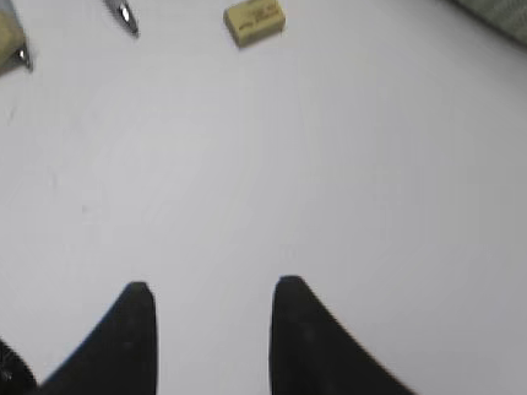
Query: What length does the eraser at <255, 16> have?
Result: 3.4 cm
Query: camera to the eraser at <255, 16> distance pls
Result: 35.2 cm
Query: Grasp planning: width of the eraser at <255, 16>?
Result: 2.4 cm
